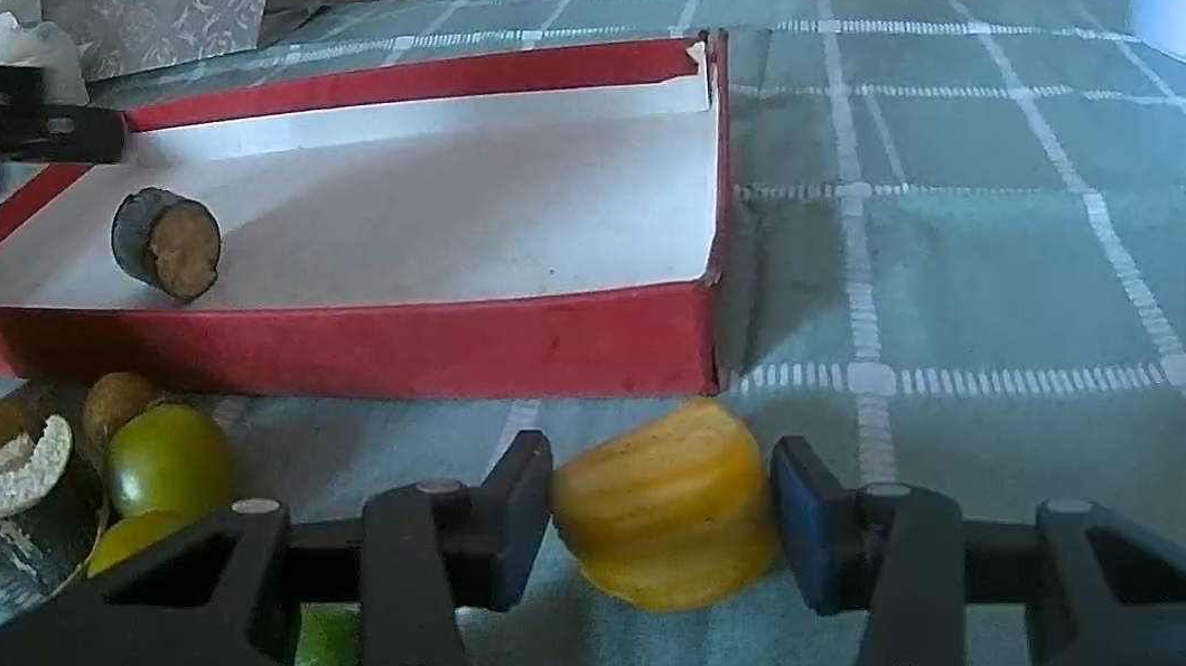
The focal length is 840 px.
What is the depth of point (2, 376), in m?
0.232
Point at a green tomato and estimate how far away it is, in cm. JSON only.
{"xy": [166, 460], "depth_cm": 16.3}
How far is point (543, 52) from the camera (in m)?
0.361
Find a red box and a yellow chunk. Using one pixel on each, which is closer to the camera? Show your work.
Red box: at (489, 223), depth ≈ 29.7 cm
Yellow chunk: at (663, 516), depth ≈ 12.4 cm
Depths: 12.4 < 29.7
Closer to the camera: yellow chunk
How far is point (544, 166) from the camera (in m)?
0.331
